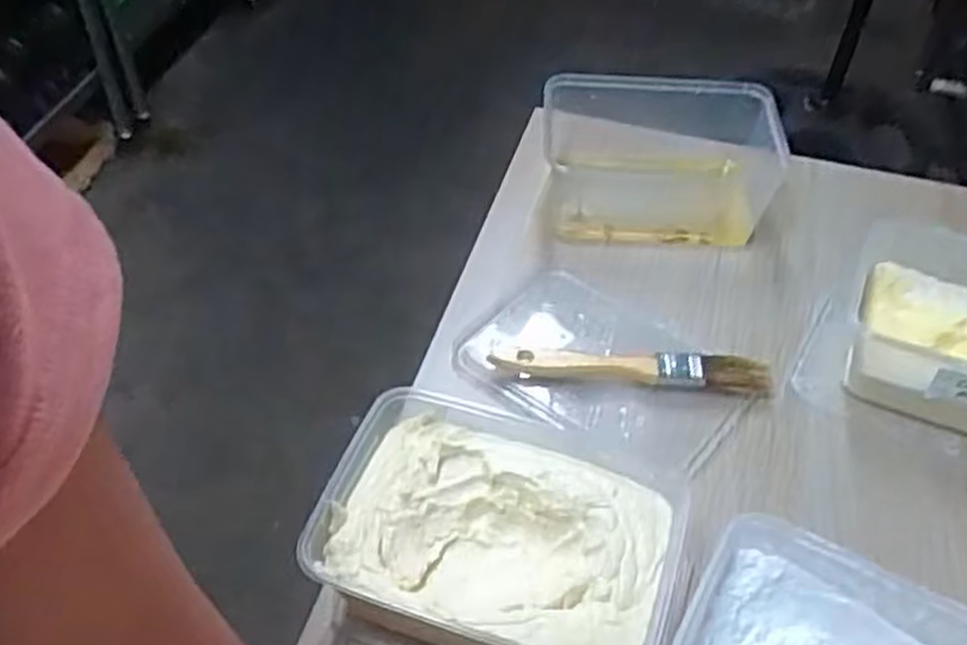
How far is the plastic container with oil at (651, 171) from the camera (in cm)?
66.2
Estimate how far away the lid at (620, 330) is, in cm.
56.7
